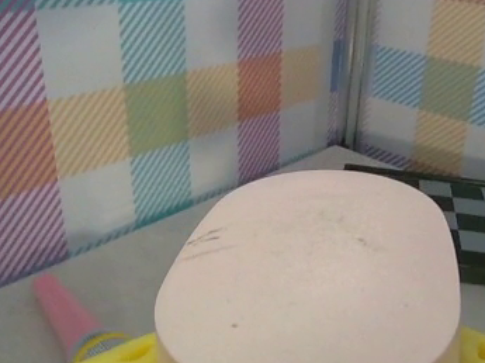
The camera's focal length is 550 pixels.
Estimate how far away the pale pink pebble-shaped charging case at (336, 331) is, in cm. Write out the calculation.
Physical size ≈ 3.4 cm
Edge pixels: (156, 331), (456, 331)
Size in pixels = 456 − 156 = 300 px
Distance = focal length × physical size / size in pixels = 550 × 3.4 / 300 = 6.2 cm
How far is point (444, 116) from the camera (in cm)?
87.1
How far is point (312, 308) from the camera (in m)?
0.06
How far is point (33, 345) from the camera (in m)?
0.47
